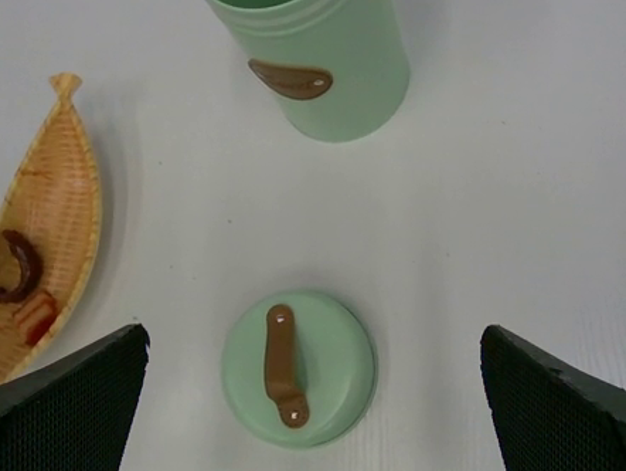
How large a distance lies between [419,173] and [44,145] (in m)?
0.314

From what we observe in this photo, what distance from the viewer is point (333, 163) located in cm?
42.9

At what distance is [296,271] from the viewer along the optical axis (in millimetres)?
412

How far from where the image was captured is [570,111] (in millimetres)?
387

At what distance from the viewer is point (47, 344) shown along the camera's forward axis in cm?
41.9

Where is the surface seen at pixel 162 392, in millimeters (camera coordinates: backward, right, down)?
(-416, -114, 119)

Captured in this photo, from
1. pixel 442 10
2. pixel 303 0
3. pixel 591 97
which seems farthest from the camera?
pixel 442 10

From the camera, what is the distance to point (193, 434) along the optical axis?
0.399 metres

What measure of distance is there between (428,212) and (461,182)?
0.103ft

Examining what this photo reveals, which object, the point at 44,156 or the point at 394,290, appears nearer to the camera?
the point at 394,290

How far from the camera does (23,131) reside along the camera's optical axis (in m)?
0.536

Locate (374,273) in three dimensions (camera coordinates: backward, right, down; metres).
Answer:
(-0.394, 0.044, 0.027)

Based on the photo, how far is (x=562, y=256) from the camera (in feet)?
1.181

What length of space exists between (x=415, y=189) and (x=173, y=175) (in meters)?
0.203

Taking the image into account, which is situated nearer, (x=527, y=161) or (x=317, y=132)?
(x=527, y=161)

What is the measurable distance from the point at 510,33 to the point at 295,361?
0.945 feet

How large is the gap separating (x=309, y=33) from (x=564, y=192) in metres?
0.199

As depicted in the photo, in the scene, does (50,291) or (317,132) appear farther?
(50,291)

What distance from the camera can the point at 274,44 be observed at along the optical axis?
0.322 metres

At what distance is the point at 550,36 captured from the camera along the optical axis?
0.407m

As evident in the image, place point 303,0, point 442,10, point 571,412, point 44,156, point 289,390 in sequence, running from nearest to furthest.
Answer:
point 571,412 < point 303,0 < point 289,390 < point 442,10 < point 44,156

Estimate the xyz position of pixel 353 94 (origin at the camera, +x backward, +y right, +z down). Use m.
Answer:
(-0.378, 0.027, -0.095)

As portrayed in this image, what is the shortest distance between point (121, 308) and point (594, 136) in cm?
37.6
